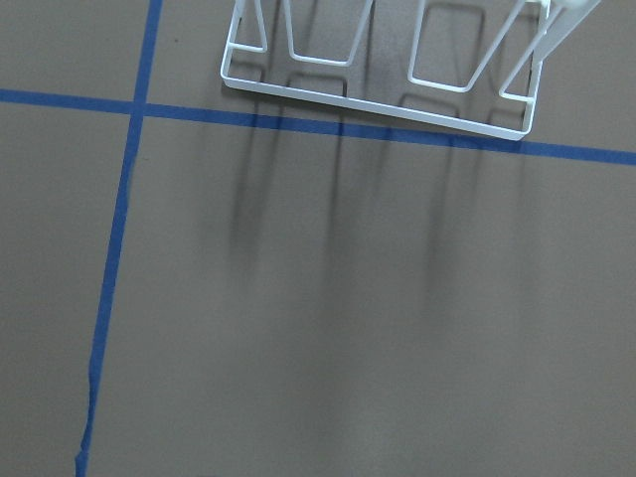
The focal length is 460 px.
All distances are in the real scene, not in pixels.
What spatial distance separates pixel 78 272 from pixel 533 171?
1.122 feet

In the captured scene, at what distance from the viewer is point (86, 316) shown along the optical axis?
0.332 m

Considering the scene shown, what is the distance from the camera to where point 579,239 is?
0.333 meters

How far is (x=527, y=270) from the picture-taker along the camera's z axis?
331 mm

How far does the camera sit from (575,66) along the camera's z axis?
346mm

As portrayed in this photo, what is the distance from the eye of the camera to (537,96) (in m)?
0.344

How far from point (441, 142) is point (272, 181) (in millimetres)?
129

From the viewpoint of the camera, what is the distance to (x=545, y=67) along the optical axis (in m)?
0.347

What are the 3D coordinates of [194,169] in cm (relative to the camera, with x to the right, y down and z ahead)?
(-9.3, -5.0, 34.2)

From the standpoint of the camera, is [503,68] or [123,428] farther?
[503,68]

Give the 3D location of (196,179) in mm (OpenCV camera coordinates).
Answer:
(-91, -43, 341)

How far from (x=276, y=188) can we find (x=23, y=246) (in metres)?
0.192

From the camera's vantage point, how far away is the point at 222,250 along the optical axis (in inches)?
13.21

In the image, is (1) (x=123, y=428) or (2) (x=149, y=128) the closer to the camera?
(1) (x=123, y=428)

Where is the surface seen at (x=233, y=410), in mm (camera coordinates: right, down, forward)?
(-61, 123, 324)

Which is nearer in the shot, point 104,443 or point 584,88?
point 104,443

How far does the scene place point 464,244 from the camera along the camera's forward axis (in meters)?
0.334

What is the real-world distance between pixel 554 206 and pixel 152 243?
29.5cm

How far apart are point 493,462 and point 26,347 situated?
1.120 feet

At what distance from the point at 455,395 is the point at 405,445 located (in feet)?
0.162

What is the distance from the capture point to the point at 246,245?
1.102 feet
